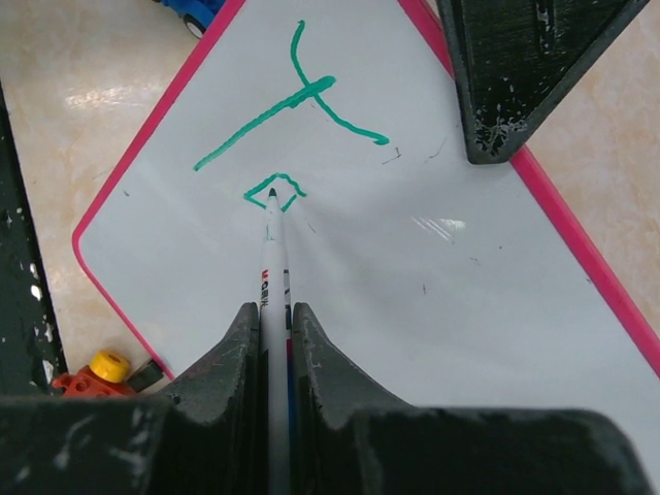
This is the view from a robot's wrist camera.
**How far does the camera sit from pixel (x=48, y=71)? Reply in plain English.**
I'd estimate 32.6 centimetres.

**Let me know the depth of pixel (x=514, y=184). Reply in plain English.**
The camera is 15.0 centimetres from pixel (x=514, y=184).

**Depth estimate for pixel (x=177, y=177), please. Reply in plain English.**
Depth: 21.9 centimetres.

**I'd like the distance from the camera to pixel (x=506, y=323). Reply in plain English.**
17.6 centimetres.

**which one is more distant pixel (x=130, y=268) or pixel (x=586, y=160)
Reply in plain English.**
It would be pixel (x=586, y=160).

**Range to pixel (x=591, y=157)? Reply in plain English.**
Pixel (x=591, y=157) sits about 42.8 centimetres away.

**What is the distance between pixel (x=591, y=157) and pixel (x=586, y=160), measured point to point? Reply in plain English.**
Straight line: 0.6 centimetres.

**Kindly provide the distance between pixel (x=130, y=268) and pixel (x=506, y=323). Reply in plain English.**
It comes to 22.1 centimetres.

